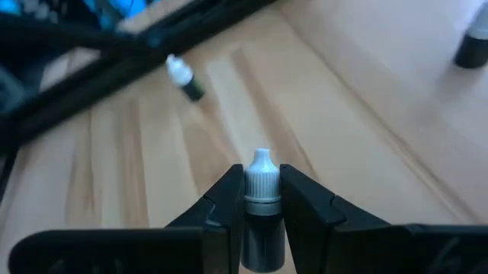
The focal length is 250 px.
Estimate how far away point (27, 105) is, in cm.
32.8
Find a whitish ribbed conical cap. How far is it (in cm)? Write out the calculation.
Position in the image: (260, 183)
Endpoints: (262, 148), (262, 215)
Size in the image = 215 - 148 = 67 px
Physical size ≈ 2.6 cm
Distance from the camera = focal length · physical size / size in the image = 250 · 2.6 / 67 = 9.7 cm
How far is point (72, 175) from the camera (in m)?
0.259
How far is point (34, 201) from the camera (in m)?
0.259
